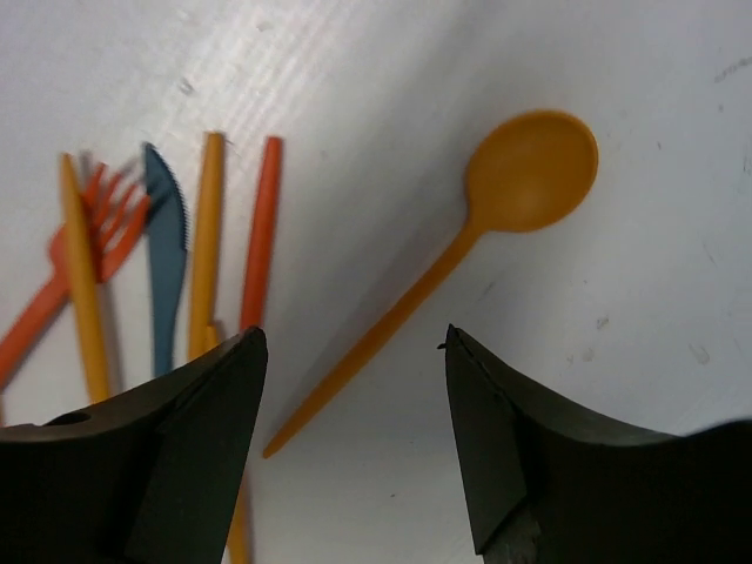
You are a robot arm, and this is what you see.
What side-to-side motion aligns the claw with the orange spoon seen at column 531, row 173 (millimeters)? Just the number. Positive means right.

+59

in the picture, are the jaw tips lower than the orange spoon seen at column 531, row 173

yes

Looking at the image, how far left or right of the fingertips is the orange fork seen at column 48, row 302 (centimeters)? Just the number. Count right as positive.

-11

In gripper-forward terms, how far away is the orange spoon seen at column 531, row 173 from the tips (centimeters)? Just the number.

5

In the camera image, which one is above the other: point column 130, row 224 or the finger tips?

point column 130, row 224

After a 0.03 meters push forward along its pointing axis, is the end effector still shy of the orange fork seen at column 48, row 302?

no

